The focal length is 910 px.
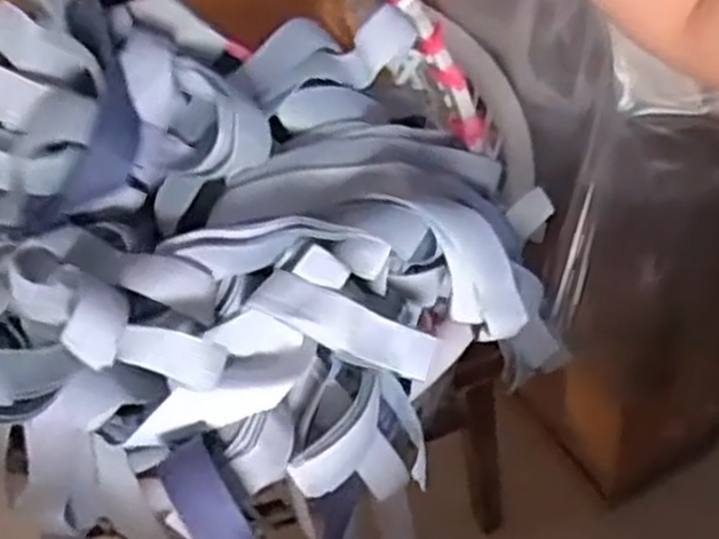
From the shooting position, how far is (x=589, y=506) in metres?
1.036

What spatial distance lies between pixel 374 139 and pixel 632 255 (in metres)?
0.253

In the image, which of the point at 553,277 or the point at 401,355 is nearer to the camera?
the point at 401,355

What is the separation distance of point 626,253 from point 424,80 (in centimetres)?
20.9

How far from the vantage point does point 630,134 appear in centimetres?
56.7

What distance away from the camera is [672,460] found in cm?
102.1

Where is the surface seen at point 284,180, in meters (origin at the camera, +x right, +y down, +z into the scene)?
(-0.037, -0.046, 0.467)

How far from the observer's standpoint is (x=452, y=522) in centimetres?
105.6

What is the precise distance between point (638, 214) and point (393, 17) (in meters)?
0.231

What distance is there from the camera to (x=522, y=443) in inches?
42.09

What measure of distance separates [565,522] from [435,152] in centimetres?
65.2

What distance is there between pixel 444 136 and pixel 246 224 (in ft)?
0.516

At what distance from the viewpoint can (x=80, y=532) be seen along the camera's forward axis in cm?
46.5

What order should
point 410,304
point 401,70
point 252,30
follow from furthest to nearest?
point 252,30
point 401,70
point 410,304

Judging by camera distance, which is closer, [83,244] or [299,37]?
[83,244]

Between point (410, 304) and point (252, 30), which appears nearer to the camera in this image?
point (410, 304)

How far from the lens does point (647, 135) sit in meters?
0.560

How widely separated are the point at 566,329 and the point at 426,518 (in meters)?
0.408

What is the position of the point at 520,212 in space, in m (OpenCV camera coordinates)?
(0.102, -0.036, 0.561)

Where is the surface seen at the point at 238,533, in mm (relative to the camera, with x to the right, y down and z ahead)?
(-56, 125, 434)

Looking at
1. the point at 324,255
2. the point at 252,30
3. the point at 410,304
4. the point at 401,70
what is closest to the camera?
the point at 324,255

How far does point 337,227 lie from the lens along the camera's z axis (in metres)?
0.427

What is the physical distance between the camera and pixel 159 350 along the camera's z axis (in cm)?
42.4
